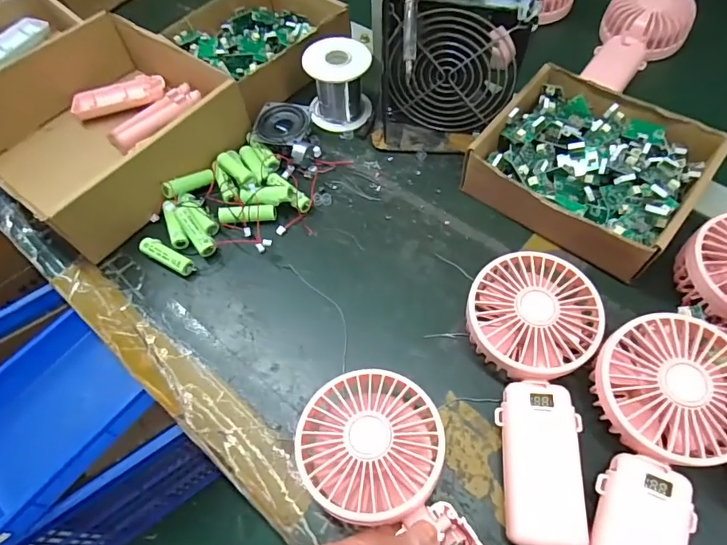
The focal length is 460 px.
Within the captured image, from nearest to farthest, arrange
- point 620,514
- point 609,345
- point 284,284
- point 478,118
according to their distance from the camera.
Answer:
point 620,514, point 609,345, point 284,284, point 478,118

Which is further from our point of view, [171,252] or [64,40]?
[64,40]

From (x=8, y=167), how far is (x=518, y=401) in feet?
1.71

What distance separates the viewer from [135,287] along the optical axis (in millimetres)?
390

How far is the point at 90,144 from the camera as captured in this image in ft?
1.61

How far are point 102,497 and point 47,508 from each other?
0.09 meters

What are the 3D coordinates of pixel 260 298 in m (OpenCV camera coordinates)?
(-0.085, 0.021, 0.379)

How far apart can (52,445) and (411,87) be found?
80.3 centimetres

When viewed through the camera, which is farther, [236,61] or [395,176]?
[236,61]

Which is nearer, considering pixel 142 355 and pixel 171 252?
pixel 142 355

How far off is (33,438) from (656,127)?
956 mm

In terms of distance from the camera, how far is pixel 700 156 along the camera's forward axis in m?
0.38

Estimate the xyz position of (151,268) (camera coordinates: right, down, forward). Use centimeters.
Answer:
(-18.4, -0.4, 40.0)

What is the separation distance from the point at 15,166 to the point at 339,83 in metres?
0.34

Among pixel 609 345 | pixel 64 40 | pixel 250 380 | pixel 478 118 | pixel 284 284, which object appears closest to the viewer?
pixel 609 345

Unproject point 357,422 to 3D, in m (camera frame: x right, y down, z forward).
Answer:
(-0.003, 0.091, 0.279)

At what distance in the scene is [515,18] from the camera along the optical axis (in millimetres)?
350

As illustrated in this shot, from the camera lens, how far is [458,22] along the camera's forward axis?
1.185ft

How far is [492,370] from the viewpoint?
0.34 m

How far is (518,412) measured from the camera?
0.966 feet

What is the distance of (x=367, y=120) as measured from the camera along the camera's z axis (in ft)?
1.54

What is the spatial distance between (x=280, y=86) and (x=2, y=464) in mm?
737

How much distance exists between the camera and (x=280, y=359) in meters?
0.35
